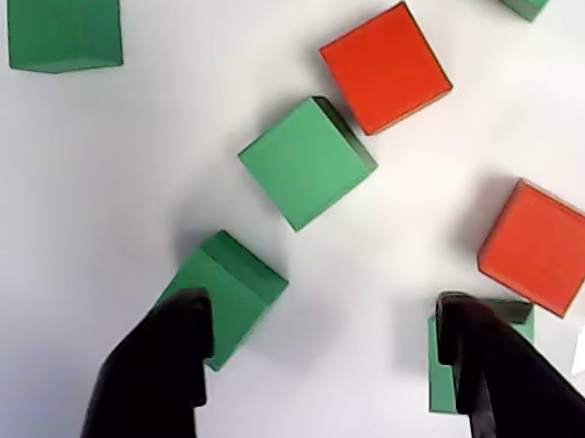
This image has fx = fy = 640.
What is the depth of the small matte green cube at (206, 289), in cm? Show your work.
Physical span ~ 2.3 cm
Edges: (180, 268), (253, 328)
Span in the image = sqrt((253 - 180)**2 + (328 - 268)**2) = 94 px
Distance from the camera = focal length * physical span / span in the image = 640 * 2.3 / 94 = 15.7 cm
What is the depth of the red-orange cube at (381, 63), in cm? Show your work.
Physical span ~ 2.3 cm
Edges: (360, 26), (410, 113)
Span in the image = sqrt((410 - 360)**2 + (113 - 26)**2) = 100 px
Distance from the camera = focal length * physical span / span in the image = 640 * 2.3 / 100 = 14.7 cm
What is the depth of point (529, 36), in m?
0.158
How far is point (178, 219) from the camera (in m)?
0.169
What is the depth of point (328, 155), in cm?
14.3
